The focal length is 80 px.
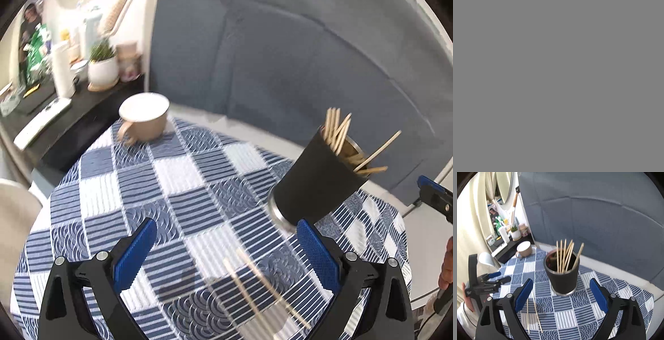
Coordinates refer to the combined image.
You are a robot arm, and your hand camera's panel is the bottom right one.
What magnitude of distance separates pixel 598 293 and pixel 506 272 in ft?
1.738

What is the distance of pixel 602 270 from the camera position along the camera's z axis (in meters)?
0.386

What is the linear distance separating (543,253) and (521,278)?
8.23 inches

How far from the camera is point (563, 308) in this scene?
0.266 metres

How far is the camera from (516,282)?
1.212ft

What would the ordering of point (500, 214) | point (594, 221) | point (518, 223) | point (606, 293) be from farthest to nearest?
point (500, 214)
point (518, 223)
point (594, 221)
point (606, 293)

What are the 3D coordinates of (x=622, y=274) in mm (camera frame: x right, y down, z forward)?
(336, 90, 328)

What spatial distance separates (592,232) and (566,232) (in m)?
0.144

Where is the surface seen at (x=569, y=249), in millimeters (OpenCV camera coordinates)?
(28, -26, 254)

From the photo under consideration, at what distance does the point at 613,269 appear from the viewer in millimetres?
362

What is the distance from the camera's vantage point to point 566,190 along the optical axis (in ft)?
0.804

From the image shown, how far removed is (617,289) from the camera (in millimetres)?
277

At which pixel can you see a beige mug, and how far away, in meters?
(524, 249), 0.457 meters

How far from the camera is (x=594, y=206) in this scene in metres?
0.236

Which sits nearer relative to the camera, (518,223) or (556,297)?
(556,297)

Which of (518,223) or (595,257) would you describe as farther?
(518,223)

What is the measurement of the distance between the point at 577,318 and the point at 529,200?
0.661 meters

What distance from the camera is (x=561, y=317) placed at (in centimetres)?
24.1
